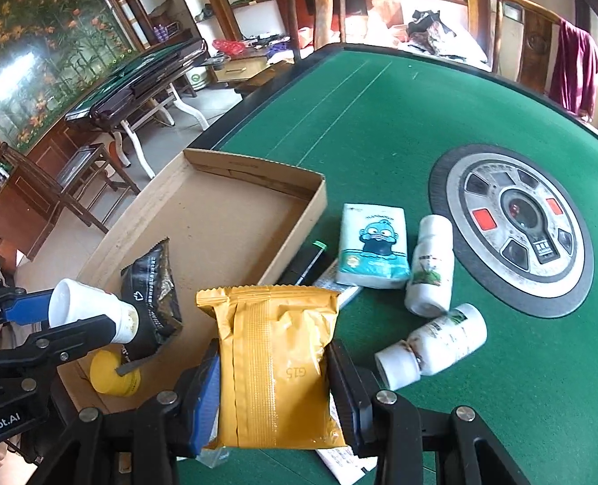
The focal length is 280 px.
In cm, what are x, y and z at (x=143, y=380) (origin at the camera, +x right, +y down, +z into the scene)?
(-14.8, 12.9, 21.1)

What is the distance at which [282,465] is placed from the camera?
0.16 m

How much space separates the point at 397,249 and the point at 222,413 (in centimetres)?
17.2

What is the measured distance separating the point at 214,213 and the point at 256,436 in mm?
262

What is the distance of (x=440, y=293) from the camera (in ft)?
0.58

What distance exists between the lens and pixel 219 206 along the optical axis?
0.31m

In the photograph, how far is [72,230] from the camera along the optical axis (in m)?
1.71

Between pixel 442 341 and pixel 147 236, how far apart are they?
0.34m

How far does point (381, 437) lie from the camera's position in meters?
0.06

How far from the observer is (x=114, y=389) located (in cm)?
18.2

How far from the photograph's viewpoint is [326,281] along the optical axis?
0.22m

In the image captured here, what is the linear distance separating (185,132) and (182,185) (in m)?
1.96

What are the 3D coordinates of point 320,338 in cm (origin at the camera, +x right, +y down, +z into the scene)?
(0.9, 3.8, 10.7)

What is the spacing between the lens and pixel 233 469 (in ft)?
0.52

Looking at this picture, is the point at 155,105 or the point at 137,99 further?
the point at 155,105

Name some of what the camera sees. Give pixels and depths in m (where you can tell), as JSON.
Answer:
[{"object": "tissue pack", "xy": [373, 246], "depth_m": 0.213}, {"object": "green table", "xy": [458, 105], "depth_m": 0.369}, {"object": "yellow snack packet", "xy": [275, 364], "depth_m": 0.099}, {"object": "round control panel", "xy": [516, 230]}, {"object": "white bottle", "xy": [88, 308]}, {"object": "box", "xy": [315, 203], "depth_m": 0.255}]

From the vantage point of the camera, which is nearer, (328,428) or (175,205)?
(328,428)

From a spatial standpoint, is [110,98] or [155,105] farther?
[155,105]
